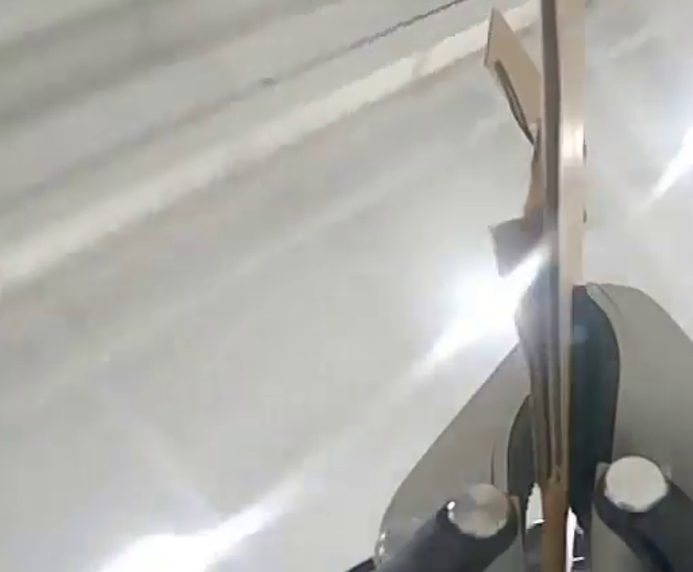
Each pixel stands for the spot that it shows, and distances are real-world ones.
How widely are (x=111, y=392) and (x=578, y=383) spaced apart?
464.8 cm

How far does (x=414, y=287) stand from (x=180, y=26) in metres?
2.092

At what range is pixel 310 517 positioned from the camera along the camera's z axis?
165.01 inches

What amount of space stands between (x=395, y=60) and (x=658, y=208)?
2.051 meters

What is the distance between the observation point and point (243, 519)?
4236mm

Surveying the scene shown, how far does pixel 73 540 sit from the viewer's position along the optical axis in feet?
14.072

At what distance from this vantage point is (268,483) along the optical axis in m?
4.270

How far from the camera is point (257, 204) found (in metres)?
4.717

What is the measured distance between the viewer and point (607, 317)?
10.6 centimetres

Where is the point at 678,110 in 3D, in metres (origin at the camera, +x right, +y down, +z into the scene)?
(2.298, -1.266, 4.223)

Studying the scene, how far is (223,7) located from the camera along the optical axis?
4.328m

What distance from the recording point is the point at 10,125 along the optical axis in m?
4.189

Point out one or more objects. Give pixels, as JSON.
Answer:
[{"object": "carton", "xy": [559, 53]}]

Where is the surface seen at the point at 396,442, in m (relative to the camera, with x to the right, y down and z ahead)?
(0.335, 0.996, 4.241)

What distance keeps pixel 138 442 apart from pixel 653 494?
460.3 centimetres
